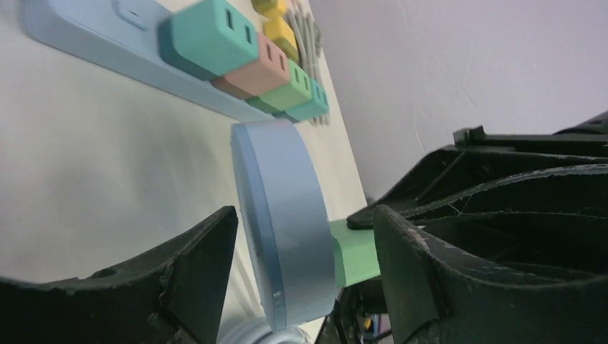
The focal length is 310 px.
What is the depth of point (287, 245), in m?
0.118
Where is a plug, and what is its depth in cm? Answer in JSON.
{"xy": [208, 39], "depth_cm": 16.9}
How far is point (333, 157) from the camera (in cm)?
52.8
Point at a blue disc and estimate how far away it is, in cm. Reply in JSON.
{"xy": [284, 213], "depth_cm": 11.9}
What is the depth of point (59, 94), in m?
0.152
